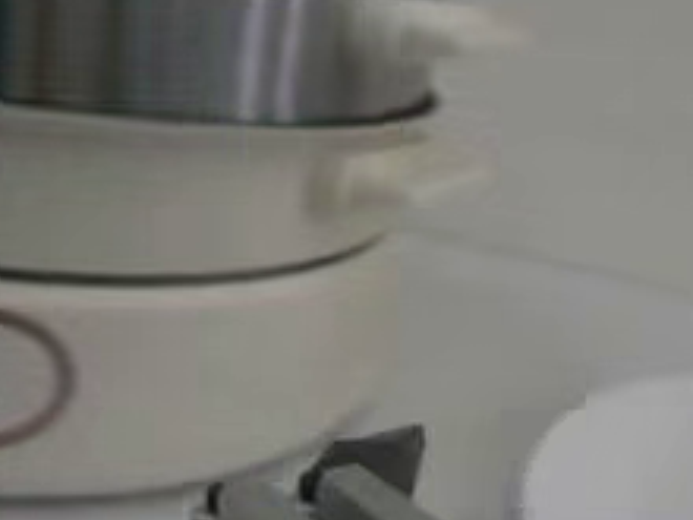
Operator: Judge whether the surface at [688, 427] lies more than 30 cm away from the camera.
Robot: yes
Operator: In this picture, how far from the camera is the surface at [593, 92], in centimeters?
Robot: 72.8 cm
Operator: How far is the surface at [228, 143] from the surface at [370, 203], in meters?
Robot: 0.067 m
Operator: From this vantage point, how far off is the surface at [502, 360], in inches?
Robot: 23.0 in
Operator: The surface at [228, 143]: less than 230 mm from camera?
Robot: no
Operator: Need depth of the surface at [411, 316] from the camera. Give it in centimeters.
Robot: 63.4 cm
